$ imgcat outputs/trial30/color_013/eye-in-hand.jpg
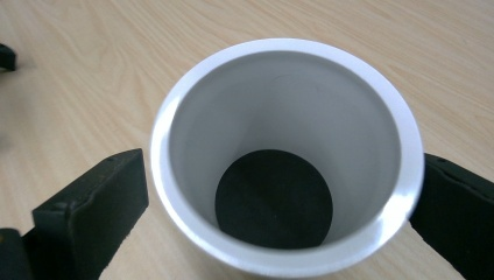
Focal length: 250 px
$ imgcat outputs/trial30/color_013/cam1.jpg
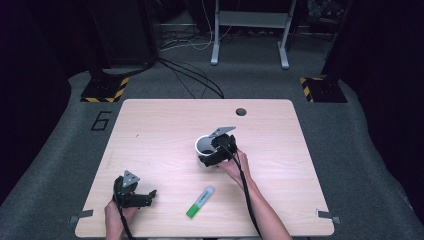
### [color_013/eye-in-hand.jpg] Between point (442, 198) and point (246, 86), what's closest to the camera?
point (442, 198)

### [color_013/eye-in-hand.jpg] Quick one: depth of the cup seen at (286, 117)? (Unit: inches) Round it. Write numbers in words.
five inches

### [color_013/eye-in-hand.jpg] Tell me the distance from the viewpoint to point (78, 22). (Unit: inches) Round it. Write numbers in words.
eleven inches

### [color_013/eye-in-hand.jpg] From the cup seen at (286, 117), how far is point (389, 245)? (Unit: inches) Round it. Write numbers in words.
four inches

